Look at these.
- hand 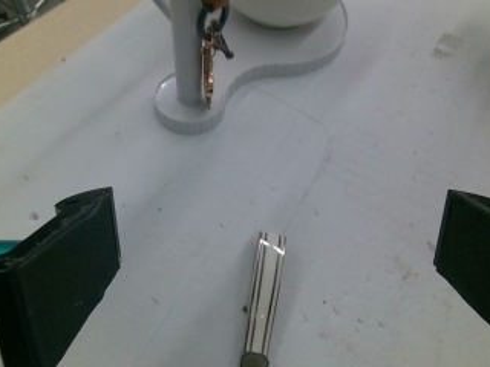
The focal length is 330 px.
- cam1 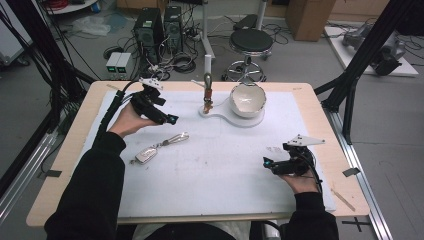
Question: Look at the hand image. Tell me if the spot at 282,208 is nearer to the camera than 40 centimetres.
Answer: yep

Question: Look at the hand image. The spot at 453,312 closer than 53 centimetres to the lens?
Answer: yep

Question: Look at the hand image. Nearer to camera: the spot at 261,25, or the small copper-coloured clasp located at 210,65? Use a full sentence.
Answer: Of the small copper-coloured clasp located at 210,65 and the spot at 261,25, the one nearer the lens is the small copper-coloured clasp located at 210,65.

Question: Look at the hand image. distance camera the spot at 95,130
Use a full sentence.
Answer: The distance from the camera to the spot at 95,130 is 25.9 centimetres.

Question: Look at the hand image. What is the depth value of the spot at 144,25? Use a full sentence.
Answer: In camera coordinates, the spot at 144,25 has a depth of 32.1 centimetres.

